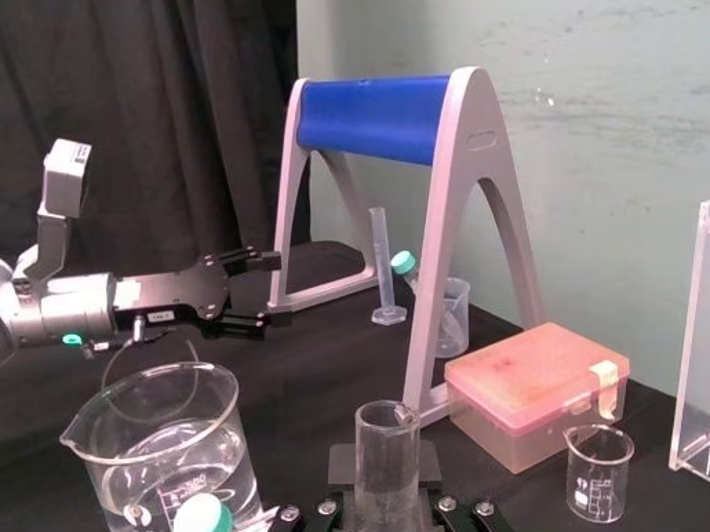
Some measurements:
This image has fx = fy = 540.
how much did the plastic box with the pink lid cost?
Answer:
i can't tell what the box cost from a photo.
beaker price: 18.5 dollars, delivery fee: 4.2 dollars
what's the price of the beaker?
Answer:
18.5 dollars
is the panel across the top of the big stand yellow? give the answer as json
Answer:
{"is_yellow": false, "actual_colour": "blue"}
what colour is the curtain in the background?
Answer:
black
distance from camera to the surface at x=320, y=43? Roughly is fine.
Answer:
135 centimetres.
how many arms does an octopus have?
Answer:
an octopus has eight arms.
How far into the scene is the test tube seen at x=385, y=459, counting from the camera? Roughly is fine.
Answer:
14 centimetres.
